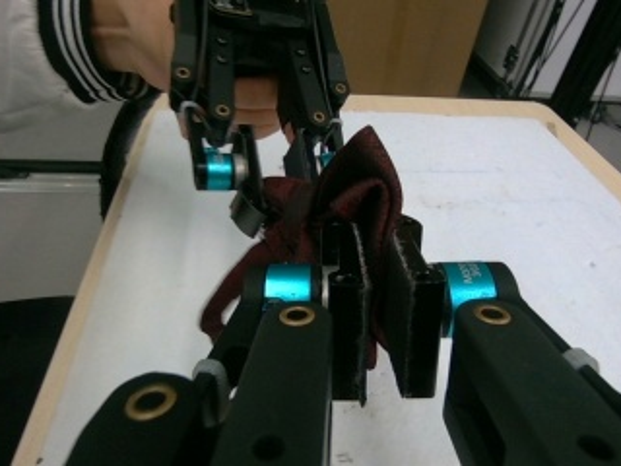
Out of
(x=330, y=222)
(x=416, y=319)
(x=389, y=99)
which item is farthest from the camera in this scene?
(x=389, y=99)

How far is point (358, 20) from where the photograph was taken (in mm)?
1729

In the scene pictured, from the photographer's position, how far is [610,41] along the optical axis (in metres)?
1.122

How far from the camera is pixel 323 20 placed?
0.199m

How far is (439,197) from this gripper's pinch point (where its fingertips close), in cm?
33.6

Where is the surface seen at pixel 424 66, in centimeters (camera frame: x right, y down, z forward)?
(51.7, -75.5, 189.6)

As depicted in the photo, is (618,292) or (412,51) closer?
(618,292)

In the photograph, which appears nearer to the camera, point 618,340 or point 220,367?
point 220,367

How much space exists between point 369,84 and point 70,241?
54.28 inches

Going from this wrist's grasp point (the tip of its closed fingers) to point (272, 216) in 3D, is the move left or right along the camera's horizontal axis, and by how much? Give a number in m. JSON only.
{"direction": "left", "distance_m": 0.027}

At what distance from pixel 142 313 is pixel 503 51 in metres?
2.328

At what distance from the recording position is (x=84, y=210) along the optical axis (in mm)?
1316

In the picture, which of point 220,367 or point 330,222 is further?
point 330,222

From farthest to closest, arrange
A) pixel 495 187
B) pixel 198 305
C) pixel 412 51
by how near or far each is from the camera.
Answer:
pixel 412 51 → pixel 495 187 → pixel 198 305

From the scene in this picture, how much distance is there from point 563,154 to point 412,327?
53.4 cm

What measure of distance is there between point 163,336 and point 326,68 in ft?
0.660

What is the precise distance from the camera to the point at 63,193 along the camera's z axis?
1358 mm

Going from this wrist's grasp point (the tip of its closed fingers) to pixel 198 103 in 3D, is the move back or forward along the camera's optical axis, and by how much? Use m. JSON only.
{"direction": "forward", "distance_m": 0.059}

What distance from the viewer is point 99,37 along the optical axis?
260mm

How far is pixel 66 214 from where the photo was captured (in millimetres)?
1301

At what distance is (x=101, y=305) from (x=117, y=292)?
1.4 centimetres

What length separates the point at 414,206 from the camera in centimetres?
40.9

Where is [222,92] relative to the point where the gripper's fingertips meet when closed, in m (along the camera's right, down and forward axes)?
(-0.048, -0.063, 0.059)

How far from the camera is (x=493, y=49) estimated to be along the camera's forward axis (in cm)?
218.2

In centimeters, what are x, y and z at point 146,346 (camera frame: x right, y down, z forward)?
(-10.7, 7.4, 27.9)

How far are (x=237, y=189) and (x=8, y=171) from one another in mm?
1512

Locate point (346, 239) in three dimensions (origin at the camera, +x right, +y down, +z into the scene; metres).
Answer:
(0.008, 0.002, 0.098)
